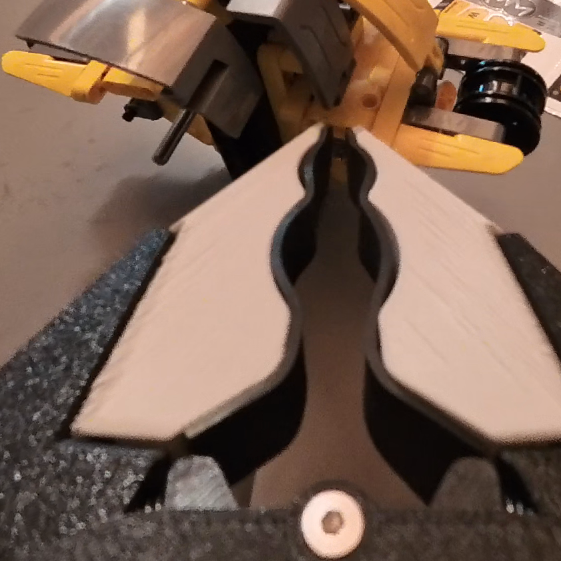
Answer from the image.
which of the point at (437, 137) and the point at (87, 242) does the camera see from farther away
point at (87, 242)
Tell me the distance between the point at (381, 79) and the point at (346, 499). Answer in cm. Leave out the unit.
13.0
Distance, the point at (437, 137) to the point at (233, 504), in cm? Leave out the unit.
12.4
